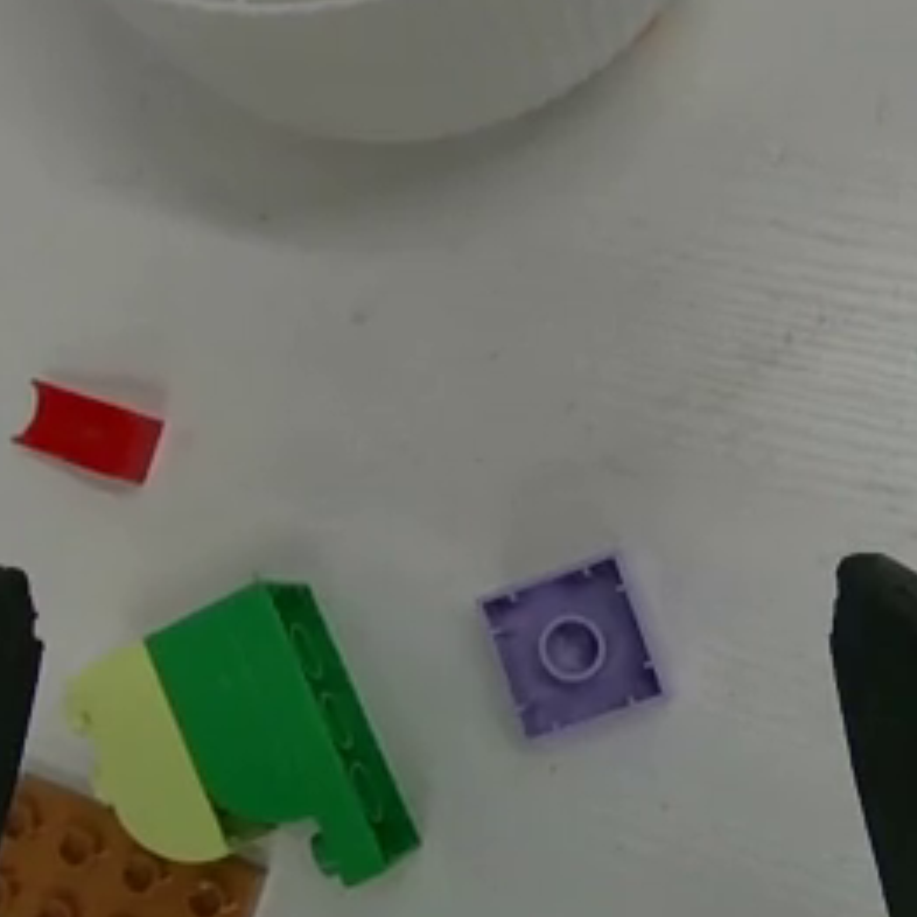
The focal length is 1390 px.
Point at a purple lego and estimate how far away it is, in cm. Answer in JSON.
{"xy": [579, 663], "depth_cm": 28.1}
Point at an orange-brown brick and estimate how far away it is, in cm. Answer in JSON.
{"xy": [78, 890], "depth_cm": 30.4}
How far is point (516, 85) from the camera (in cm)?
28.0
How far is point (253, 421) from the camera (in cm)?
32.2
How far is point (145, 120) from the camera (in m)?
0.339
